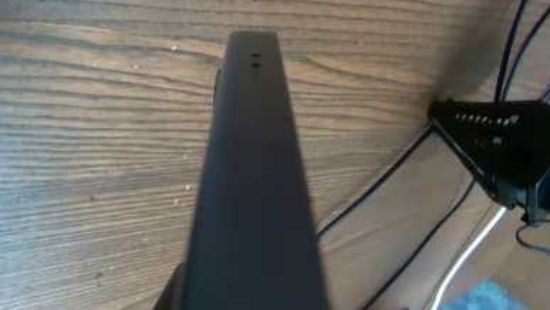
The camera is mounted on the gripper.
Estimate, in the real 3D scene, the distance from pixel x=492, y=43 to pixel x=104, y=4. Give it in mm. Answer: 357 mm.
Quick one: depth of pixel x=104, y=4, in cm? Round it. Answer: 17 cm.
